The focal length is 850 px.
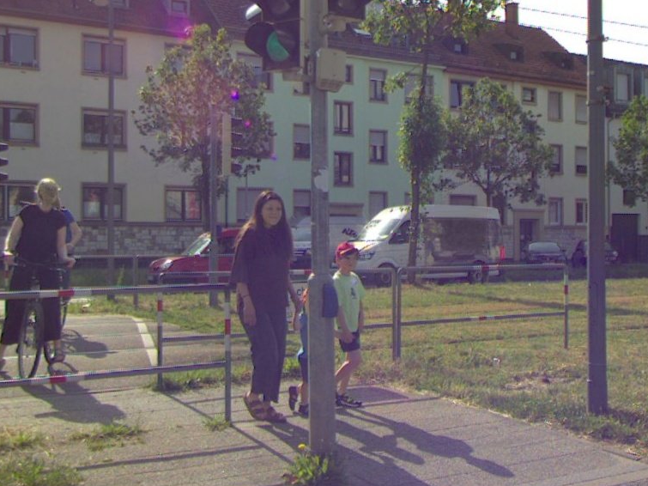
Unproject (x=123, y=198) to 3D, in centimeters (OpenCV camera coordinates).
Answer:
(-893, -189, 3744)

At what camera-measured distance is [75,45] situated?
119 ft

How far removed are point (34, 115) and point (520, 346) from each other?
99.9 ft

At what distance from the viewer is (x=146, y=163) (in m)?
38.0

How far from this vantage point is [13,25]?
35.0 metres

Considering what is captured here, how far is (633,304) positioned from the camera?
49.0 ft

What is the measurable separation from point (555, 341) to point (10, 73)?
1205 inches

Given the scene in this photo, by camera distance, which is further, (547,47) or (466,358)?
(547,47)

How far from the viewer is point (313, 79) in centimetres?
494

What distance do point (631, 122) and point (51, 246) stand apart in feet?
137

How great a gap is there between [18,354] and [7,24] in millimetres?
30203

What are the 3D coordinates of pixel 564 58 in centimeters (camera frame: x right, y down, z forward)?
(1525, -1128, 5353)

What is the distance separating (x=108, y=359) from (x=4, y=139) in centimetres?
2899

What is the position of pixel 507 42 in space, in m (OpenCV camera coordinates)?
(11.09, -11.65, 50.86)

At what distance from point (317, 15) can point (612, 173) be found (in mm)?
44642

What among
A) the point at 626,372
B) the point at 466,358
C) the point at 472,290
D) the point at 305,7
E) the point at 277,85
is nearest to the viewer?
the point at 305,7

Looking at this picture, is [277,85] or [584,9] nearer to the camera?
[584,9]

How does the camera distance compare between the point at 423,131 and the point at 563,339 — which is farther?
the point at 423,131

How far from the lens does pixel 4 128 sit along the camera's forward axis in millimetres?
35040

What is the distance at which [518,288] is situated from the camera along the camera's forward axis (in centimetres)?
1851

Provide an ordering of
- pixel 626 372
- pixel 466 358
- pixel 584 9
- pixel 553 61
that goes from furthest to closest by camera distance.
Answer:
pixel 553 61 → pixel 466 358 → pixel 626 372 → pixel 584 9

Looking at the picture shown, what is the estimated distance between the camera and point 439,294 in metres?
17.1

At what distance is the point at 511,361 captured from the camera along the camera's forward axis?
8.42 metres
